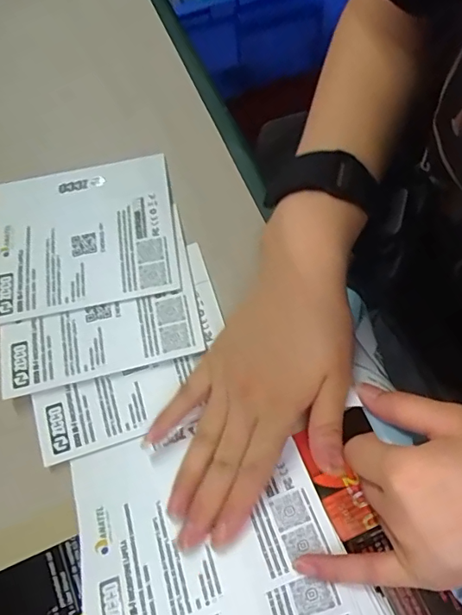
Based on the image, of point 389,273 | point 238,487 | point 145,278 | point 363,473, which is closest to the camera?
point 363,473

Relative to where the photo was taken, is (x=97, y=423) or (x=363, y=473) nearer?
(x=363, y=473)

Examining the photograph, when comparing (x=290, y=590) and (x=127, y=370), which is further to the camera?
(x=127, y=370)

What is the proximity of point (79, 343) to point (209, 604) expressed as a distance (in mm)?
165

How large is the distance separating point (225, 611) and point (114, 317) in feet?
0.580

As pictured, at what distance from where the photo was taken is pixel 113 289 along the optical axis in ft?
1.048

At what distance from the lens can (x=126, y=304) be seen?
0.318m

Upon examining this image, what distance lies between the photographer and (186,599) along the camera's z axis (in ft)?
0.739

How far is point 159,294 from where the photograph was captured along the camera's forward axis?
31.7 cm

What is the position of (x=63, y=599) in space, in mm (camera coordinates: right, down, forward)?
(-88, 154, 263)

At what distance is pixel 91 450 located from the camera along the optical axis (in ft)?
0.943

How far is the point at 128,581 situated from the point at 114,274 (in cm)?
17.6

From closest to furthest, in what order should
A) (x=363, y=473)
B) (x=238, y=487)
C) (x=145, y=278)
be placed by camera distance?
(x=363, y=473) → (x=238, y=487) → (x=145, y=278)

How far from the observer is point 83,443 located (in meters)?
0.289

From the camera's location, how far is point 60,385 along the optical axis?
0.988 ft

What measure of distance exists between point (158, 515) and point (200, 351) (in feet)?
0.306

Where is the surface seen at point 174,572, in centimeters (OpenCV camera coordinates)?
(-2.7, 12.7, 23.5)

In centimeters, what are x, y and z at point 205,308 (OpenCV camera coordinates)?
(-1.5, 0.1, 31.6)

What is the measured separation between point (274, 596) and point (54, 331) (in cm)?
19.7

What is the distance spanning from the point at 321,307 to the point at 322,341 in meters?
0.017

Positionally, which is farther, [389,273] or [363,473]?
[389,273]

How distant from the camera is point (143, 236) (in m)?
0.336

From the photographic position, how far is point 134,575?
238mm
